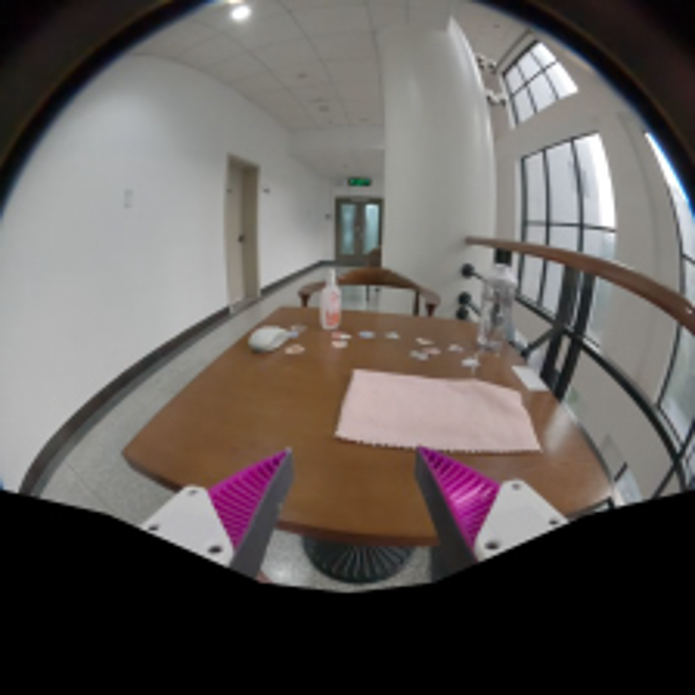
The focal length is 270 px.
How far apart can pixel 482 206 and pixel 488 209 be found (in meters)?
0.066

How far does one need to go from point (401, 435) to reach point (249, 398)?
8.24 inches

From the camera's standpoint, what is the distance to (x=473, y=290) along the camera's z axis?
1699 mm

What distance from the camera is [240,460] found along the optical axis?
9.86 inches

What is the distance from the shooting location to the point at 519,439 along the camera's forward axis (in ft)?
0.905

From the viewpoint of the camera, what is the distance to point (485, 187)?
1475 millimetres

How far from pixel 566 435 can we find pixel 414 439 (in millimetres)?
230

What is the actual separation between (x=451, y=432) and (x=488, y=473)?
0.073m

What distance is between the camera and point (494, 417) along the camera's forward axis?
1.051 feet

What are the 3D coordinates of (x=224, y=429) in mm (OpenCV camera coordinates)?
(-148, 100, 293)

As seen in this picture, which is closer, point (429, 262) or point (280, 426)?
point (280, 426)

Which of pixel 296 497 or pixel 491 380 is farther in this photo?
pixel 491 380

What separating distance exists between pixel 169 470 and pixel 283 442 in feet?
0.457

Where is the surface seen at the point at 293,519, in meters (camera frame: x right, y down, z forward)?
(-0.046, 0.145, 0.190)

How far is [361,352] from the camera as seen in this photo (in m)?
0.501

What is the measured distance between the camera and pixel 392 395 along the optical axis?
373 mm

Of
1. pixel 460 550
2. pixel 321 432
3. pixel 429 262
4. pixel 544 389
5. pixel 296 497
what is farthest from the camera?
pixel 429 262

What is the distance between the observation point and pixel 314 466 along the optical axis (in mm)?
249

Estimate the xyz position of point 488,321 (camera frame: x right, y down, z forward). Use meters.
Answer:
(0.291, -0.053, 0.507)

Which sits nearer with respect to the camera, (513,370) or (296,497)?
(296,497)

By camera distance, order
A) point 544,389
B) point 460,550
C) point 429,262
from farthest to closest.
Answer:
1. point 429,262
2. point 544,389
3. point 460,550

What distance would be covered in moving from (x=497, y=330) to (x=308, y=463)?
0.452m

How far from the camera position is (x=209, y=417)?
311 mm
